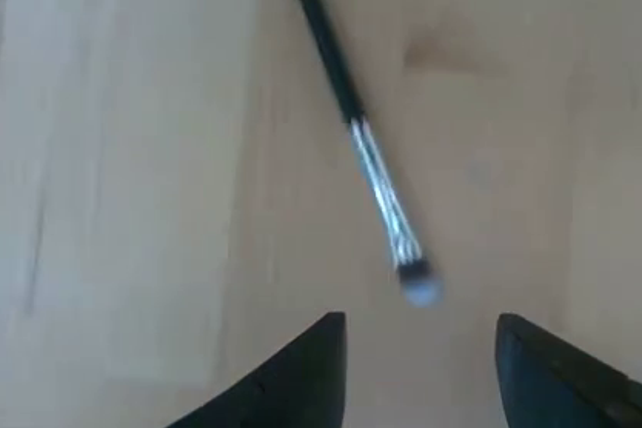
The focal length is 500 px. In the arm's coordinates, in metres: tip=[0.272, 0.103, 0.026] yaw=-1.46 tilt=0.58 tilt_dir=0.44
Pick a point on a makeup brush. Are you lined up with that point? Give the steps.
Makeup brush: pixel (417, 279)
Going straight down, the gripper lands at: (431, 352)
Gap right in the image ≈ -0.003 m
Gap up in the image ≈ 0.018 m
Image right, in the arm's axes = (cos(yaw), sin(yaw)) = (cos(-1.46), sin(-1.46)) = (0.111, -0.994)
Image up, in the arm's axes = (-sin(yaw), cos(yaw)) = (0.994, 0.111)
Move = gap right × image right + gap up × image up = -0.003 × (0.111, -0.994) + 0.018 × (0.994, 0.111) = (0.018, 0.005) m
Goal = tip + move = (0.272, 0.103) + (0.018, 0.005) = (0.290, 0.108) m
Length of the move = √(0.018² + 0.005²) = 0.019 m
Lined up (within 0.02 m)? 0.019 < 0.02, so yes
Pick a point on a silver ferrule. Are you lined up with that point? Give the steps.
Silver ferrule: pixel (404, 247)
Going straight down, the gripper lands at: (431, 352)
Gap right in the image ≈ -0.007 m
Gap up in the image ≈ 0.027 m
Image right, in the arm's axes = (cos(yaw), sin(yaw)) = (cos(-1.46), sin(-1.46)) = (0.111, -0.994)
Image up, in the arm's axes = (-sin(yaw), cos(yaw)) = (0.994, 0.111)
Move = gap right × image right + gap up × image up = -0.007 × (0.111, -0.994) + 0.027 × (0.994, 0.111) = (0.026, 0.010) m
Goal = tip + move = (0.272, 0.103) + (0.026, 0.010) = (0.298, 0.113) m
Length of the move = √(0.026² + 0.010²) = 0.028 m
Lined up (within 0.02 m)? 0.028 ≥ 0.02, so no
